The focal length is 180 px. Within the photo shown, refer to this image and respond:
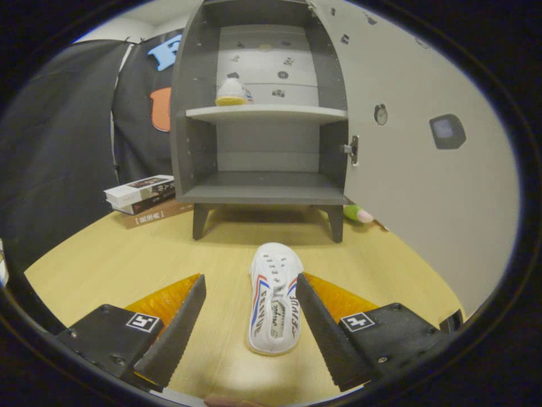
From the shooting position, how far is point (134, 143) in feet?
2.28

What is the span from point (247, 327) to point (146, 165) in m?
0.94

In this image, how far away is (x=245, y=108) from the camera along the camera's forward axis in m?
0.33

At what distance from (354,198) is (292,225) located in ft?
0.74

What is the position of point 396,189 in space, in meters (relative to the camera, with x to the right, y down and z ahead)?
(0.173, -0.022, 0.203)

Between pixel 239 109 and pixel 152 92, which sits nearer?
pixel 239 109

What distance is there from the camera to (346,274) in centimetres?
30.2

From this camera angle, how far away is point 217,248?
38.2 centimetres

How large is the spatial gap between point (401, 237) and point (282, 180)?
1.172 ft

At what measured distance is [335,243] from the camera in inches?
16.31

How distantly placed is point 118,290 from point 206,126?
1.662 ft

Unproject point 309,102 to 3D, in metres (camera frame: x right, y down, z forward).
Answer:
(0.144, -0.388, 0.515)

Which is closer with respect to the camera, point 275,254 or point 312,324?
point 312,324

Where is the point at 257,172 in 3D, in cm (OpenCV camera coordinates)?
(-4.4, -11.8, 58.8)

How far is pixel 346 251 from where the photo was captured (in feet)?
1.26

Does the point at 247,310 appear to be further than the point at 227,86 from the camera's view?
No

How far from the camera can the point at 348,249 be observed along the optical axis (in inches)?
15.34

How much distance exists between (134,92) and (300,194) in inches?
42.12

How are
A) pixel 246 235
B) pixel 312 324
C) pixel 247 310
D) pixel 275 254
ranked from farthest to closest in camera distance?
pixel 246 235, pixel 275 254, pixel 247 310, pixel 312 324

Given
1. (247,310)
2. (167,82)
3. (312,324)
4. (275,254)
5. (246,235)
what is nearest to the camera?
(312,324)

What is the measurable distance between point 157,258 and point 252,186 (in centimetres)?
28.8

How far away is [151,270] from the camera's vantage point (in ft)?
0.90

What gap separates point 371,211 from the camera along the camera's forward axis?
0.867 ft
